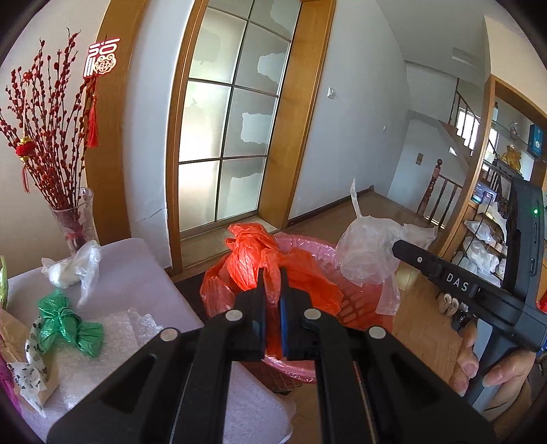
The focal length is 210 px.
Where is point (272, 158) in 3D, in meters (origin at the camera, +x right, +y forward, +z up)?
(0.005, 1.655, 0.522)

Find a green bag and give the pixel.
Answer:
[68, 324]

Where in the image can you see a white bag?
(74, 266)

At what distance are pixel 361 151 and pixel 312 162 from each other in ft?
3.962

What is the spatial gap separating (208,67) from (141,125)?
620 mm

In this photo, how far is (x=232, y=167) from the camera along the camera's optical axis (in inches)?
58.64

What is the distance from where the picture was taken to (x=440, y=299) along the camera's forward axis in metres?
1.227

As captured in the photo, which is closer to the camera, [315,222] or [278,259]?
[278,259]

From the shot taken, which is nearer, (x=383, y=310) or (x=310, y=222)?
(x=383, y=310)

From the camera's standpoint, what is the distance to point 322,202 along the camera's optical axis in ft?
7.299

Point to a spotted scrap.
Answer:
[32,345]

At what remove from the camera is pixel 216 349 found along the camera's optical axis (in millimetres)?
58

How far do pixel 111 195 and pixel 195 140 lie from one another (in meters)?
0.663

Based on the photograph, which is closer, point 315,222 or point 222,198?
point 222,198

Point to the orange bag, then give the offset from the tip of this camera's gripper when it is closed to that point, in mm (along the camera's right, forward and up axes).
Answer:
(253,259), offset (-12, 7, 11)

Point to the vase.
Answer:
(74,222)

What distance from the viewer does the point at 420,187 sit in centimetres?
394.7

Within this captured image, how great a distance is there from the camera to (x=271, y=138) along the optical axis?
1608mm

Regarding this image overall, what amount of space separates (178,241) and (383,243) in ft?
3.429

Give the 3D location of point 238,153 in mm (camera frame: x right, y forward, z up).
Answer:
(-243, 1465, 512)

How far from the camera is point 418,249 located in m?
0.161

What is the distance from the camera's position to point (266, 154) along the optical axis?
1674 mm

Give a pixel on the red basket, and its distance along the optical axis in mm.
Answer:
(359, 307), 361 mm
